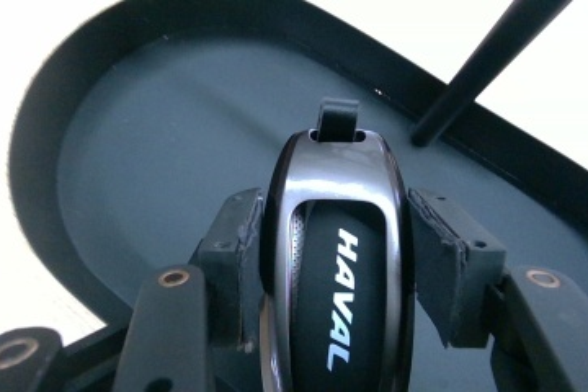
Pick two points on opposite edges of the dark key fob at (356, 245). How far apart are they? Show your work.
Actual size ≈ 3.6 cm
Edges: (262, 245), (409, 245)
Apparent size = 409 - 262 = 147 px
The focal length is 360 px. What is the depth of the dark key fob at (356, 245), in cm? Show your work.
Distance from the camera = focal length * actual size / apparent size = 360 * 3.6 / 147 = 8.8 cm
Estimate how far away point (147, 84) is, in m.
0.18
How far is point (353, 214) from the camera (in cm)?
8.7
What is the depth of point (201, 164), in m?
0.17
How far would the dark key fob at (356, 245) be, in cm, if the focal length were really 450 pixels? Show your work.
Distance from the camera = focal length * actual size / apparent size = 450 * 3.6 / 147 = 11.0 cm
